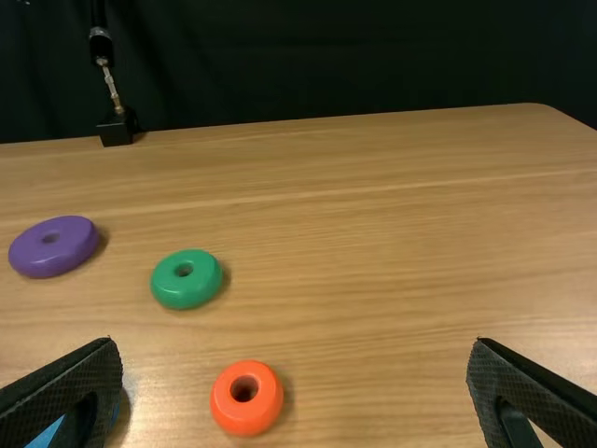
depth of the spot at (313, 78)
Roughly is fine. 0.66 m.
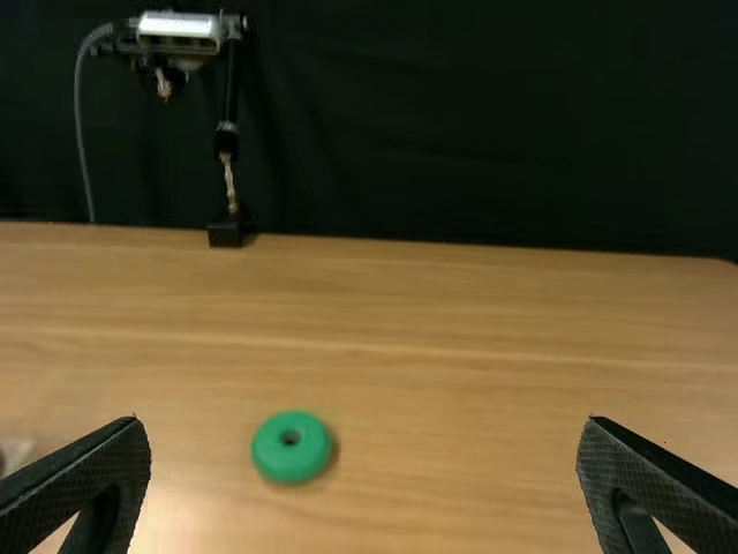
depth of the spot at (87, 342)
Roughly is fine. 0.45 m.
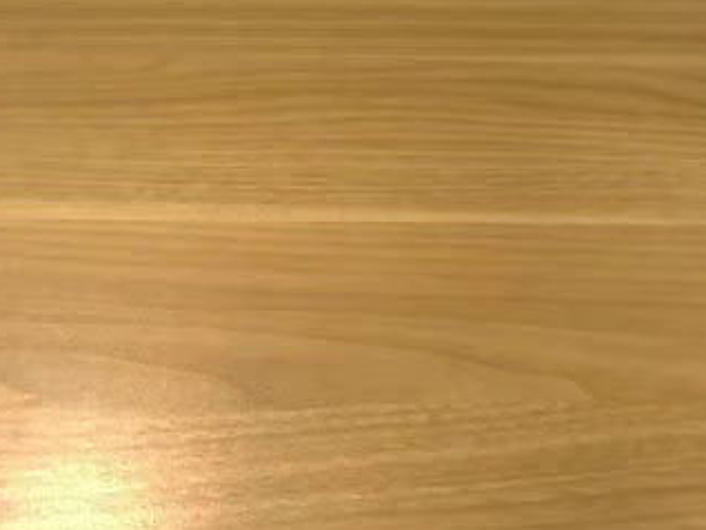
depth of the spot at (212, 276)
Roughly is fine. 0.29 m.
